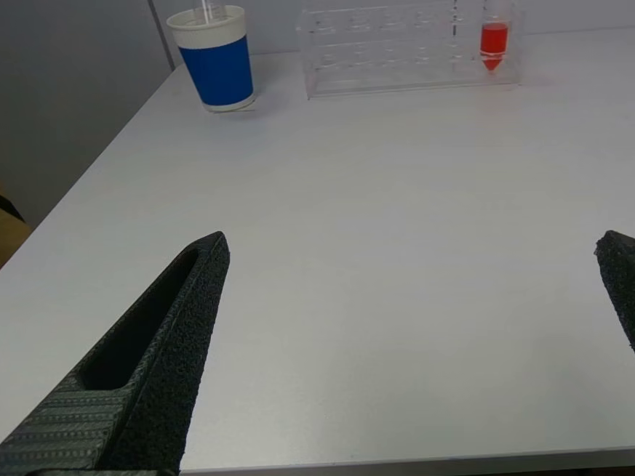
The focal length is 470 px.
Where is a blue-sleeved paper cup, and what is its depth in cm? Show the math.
Location: (212, 42)
Opposite edges: (185, 63), (249, 55)
Size in pixels = sqrt((249 - 185)^2 + (63 - 55)^2) = 64 px
Physical size: about 6.6 cm
Depth = focal length * physical size / size in pixels = 470 * 6.6 / 64 = 48.5 cm
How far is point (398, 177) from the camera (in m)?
0.39
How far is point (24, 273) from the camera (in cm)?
33.3
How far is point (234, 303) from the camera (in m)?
0.30
